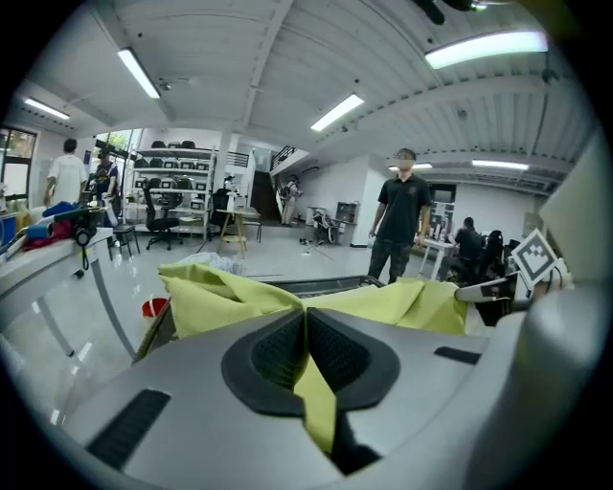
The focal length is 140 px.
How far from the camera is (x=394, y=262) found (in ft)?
4.20

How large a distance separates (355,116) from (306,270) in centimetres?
290.8

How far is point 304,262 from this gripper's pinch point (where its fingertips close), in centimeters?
226.4

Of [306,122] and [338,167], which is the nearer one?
[306,122]

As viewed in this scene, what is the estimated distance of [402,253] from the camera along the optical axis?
1206mm

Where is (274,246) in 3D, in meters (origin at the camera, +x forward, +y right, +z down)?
(3.000, -0.620, 0.140)

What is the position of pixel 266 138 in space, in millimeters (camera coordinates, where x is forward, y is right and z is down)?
(3113, -924, -2546)

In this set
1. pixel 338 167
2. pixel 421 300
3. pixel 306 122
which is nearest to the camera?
pixel 421 300

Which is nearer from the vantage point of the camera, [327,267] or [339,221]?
[327,267]

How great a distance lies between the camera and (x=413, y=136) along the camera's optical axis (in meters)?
2.16

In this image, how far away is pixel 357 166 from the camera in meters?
3.83

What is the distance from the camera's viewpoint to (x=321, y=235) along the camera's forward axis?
12.362ft

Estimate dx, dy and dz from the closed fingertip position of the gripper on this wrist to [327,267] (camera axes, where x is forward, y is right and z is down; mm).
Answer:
(2156, 365, 391)

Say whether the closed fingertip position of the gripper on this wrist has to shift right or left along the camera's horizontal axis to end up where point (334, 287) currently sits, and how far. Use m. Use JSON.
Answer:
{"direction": "right", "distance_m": 0.088}

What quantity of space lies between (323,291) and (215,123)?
4.11 meters

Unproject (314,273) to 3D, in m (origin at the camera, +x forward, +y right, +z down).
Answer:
(2.004, 0.154, 0.475)

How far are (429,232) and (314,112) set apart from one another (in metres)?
3.09

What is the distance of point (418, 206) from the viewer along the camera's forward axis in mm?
1074

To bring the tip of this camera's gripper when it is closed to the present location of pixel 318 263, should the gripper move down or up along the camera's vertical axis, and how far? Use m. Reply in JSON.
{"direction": "down", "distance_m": 0.349}

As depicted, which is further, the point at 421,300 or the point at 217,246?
the point at 217,246

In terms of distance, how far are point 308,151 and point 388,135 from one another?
6.871 ft

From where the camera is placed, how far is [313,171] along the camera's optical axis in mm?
5743

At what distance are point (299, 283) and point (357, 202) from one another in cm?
397.5

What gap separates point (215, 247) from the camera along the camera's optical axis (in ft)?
7.76

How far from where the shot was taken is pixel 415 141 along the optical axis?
2.29m

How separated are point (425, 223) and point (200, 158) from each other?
400.6 cm

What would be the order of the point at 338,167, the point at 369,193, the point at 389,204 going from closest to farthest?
the point at 389,204 < the point at 369,193 < the point at 338,167
